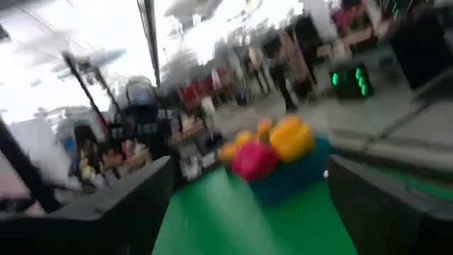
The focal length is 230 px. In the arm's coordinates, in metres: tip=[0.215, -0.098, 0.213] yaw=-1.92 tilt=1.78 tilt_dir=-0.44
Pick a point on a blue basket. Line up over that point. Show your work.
Blue basket: at (294, 174)
Spot straight below the gripper: below the picture
Error right in the picture ≈ 0.061 m
Error up in the picture ≈ 0.319 m
Picture right, in the arm's axes = (cos(yaw), sin(yaw)) = (cos(-1.92), sin(-1.92)) = (-0.342, -0.940)
Picture up, in the arm's axes = (-sin(yaw), cos(yaw)) = (0.940, -0.342)
Move = error right × picture right + error up × picture up = 0.061 × (-0.342, -0.940) + 0.319 × (0.940, -0.342) = (0.279, -0.166) m
Target = tip + move = (0.215, -0.098) + (0.279, -0.166) = (0.494, -0.264) m
Distance to move = √(0.279² + (-0.166)²) = 0.325 m
Lined up before moving (within 0.02 m)? 0.325 ≥ 0.02, so no
